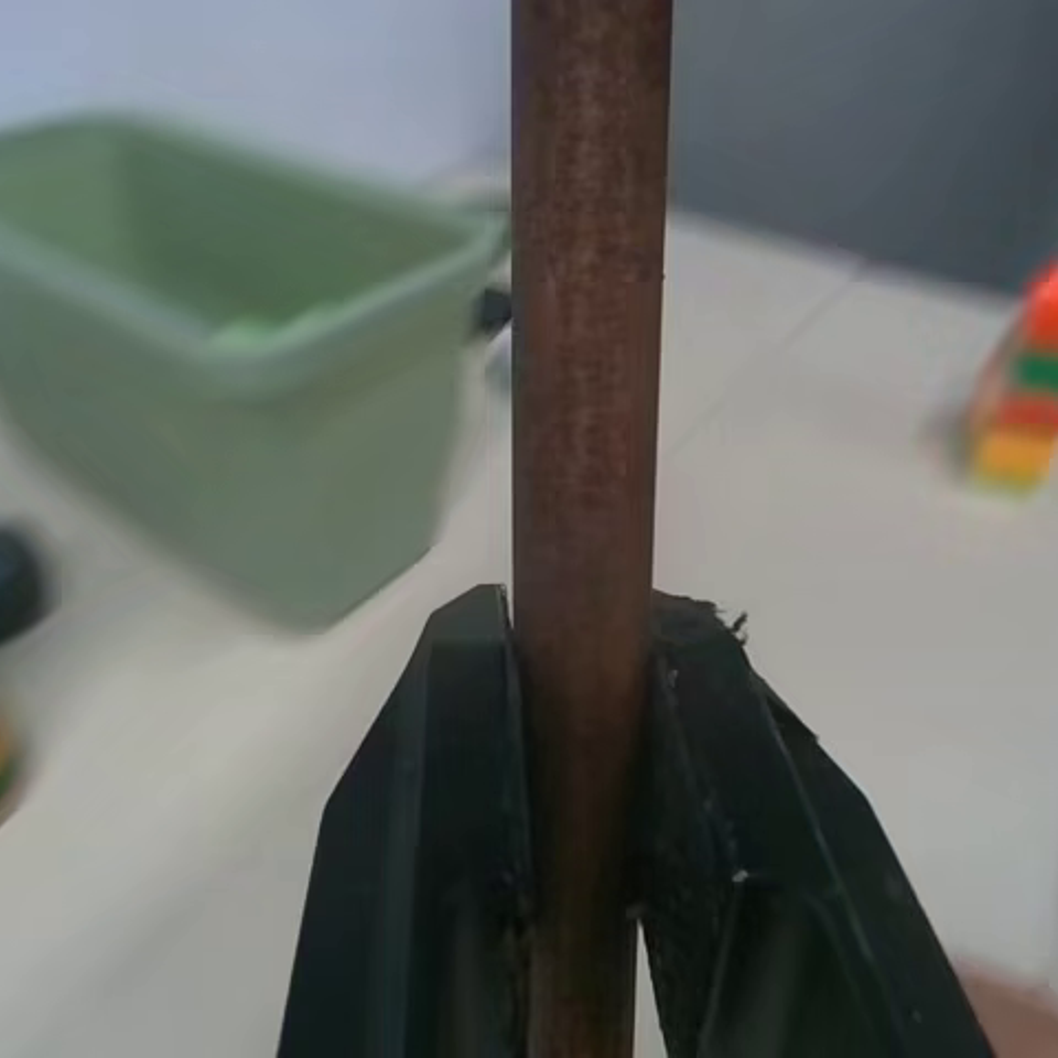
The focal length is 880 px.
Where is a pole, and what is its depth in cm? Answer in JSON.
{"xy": [589, 60], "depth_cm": 6.7}
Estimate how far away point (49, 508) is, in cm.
42.1
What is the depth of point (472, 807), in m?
0.062
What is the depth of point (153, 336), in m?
0.254
